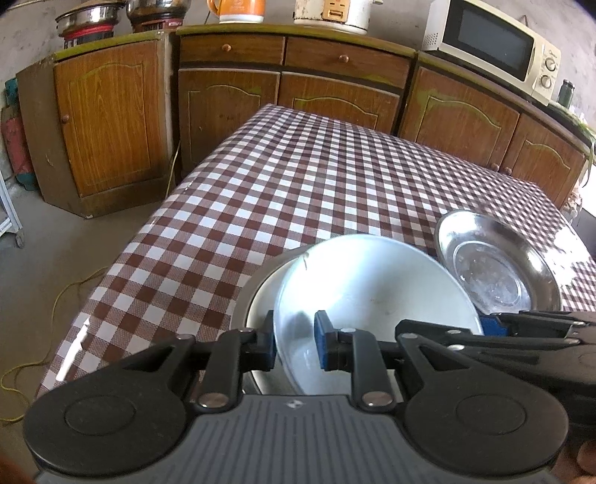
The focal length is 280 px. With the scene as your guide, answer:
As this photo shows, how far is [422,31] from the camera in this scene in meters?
0.817

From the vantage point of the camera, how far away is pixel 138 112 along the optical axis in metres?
0.753

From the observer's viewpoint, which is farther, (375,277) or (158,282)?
(158,282)

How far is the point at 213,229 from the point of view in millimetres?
273

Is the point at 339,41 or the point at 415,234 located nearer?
the point at 415,234

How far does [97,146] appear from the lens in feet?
2.429

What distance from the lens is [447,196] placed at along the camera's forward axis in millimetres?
428

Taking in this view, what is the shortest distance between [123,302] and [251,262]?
121 mm

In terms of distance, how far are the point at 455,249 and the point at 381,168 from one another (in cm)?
20.9

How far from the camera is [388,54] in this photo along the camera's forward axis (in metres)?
0.607

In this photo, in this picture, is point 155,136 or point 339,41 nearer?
point 339,41

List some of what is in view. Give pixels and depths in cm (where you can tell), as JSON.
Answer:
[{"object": "white plate", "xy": [373, 283], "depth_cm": 17.6}, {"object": "microwave", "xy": [495, 45]}, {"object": "steel plate", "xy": [495, 261], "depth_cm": 30.8}, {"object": "white dish", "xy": [261, 298], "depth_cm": 17.1}, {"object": "table", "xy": [298, 179], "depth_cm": 38.1}]

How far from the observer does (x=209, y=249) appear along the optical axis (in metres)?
0.253

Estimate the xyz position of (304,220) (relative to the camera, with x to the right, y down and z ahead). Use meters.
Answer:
(0.009, -0.036, 0.315)

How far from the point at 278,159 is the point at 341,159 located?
4.42 inches

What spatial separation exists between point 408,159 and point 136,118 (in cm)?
87.3

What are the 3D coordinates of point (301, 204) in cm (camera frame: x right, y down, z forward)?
(0.6, -5.8, 33.6)

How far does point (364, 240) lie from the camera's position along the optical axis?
0.168m
